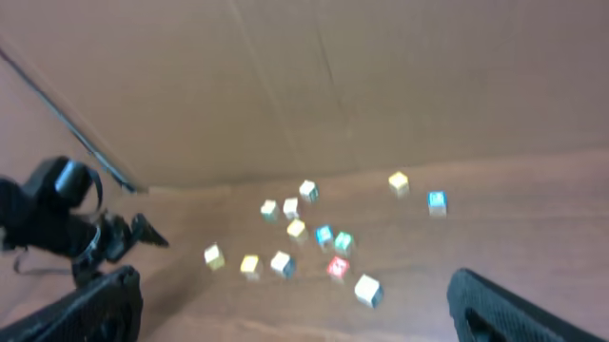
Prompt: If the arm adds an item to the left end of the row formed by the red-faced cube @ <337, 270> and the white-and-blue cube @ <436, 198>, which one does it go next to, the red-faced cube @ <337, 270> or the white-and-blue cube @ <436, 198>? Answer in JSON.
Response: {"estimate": "the red-faced cube"}

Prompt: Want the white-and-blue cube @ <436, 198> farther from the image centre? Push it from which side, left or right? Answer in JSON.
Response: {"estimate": "left"}

